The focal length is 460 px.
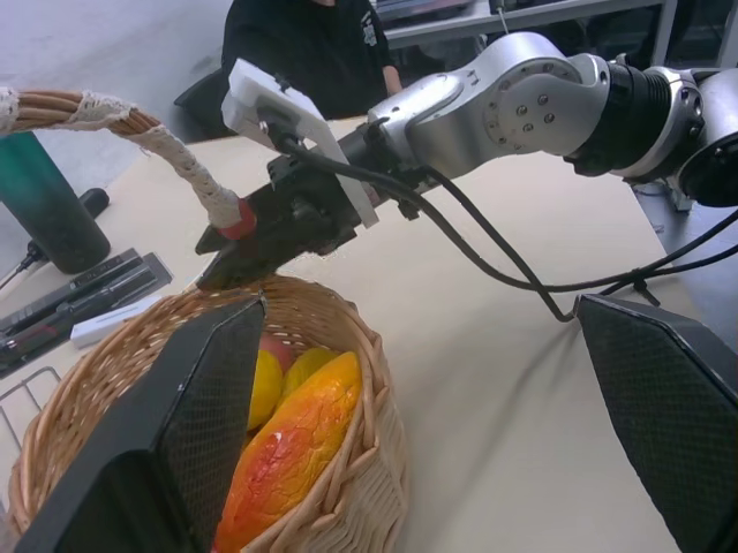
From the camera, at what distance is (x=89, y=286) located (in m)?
0.56

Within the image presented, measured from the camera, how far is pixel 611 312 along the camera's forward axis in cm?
9.0

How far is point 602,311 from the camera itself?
94mm

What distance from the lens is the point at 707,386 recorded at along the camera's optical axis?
0.210ft

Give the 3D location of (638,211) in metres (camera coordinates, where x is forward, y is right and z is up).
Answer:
(0.442, 0.265, 0.065)

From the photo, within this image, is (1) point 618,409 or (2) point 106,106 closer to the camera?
(1) point 618,409

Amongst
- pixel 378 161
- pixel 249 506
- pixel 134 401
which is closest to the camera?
pixel 134 401

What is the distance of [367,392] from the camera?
7.97 inches

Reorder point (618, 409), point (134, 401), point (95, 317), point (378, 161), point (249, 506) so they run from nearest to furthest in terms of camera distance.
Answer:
point (134, 401)
point (618, 409)
point (249, 506)
point (378, 161)
point (95, 317)

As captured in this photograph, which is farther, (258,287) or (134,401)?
(258,287)

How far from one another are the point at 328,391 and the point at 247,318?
0.14 metres

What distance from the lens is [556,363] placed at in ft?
1.09

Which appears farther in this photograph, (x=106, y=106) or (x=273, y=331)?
(x=273, y=331)

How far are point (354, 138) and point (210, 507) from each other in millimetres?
232

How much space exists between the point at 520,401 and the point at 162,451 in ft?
0.97

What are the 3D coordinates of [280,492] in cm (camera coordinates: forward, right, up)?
(19.3, -3.7, -9.2)

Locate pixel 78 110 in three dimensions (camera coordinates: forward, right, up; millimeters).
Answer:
(202, -130, 75)

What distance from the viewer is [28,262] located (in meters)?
0.67

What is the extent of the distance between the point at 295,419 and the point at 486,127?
0.19m

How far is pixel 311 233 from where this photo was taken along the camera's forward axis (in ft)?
0.89

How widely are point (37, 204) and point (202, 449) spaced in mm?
675

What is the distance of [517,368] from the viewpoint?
0.34m

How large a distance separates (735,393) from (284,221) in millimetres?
234
